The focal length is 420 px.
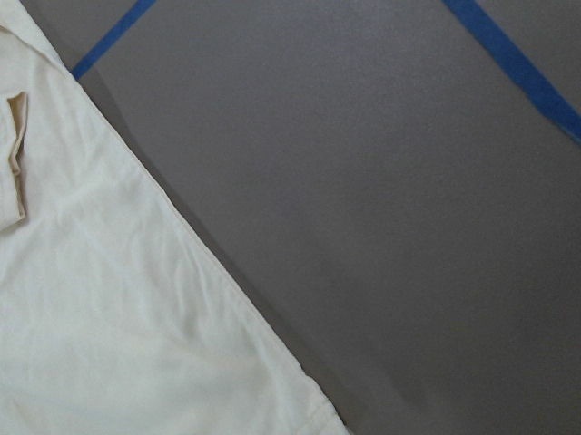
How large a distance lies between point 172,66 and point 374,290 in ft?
0.55

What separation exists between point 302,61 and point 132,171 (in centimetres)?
11.5

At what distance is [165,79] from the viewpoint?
0.24m

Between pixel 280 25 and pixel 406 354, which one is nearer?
pixel 406 354

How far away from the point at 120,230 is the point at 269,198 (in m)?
0.10

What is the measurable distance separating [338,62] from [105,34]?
0.518 feet

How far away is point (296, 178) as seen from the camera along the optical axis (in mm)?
207

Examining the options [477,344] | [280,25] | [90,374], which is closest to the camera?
[477,344]

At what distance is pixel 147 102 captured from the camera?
24.7cm

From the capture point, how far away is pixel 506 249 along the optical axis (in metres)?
0.17

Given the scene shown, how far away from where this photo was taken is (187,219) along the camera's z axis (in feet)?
0.75

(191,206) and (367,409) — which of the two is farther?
(191,206)

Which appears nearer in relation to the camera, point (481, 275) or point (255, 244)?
point (481, 275)

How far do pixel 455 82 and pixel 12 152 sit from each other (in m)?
0.27

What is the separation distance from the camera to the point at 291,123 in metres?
0.21

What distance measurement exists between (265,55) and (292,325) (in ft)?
0.45

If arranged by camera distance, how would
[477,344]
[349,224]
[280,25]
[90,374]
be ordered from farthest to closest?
[90,374] → [280,25] → [349,224] → [477,344]

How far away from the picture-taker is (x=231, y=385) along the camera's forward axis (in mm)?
209

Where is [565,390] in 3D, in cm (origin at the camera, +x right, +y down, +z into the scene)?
(10.3, 6.6, 15.7)

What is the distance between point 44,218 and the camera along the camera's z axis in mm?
265

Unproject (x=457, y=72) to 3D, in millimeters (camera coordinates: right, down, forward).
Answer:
(72, -63, 182)

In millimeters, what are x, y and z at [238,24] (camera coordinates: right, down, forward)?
(-29, -104, 227)

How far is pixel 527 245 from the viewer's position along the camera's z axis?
0.546 feet
